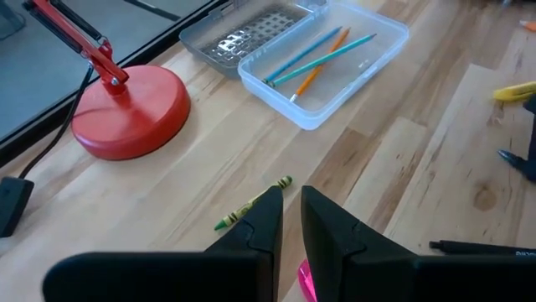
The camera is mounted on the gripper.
Question: How much distance separates the camera from the teal pencil at pixel (363, 40) (centimetres)? No need to be exact.
Answer: 40 cm

Question: Where does the blue pencil at pixel (313, 46) sit laterally compared with the fingertips (centimetres)? No need to be exact.
Answer: Right: 6 cm

Question: Gripper-frame vertical error to the blue pencil at pixel (313, 46) (centimetres)? No need to be exact.
Answer: Up: 7 cm

Question: I'm aiming for the teal pencil at pixel (363, 40): left or right from here?
Answer: Right

Question: need the TCP aimed at the teal pencil at pixel (363, 40), camera frame up or down?
Answer: Up

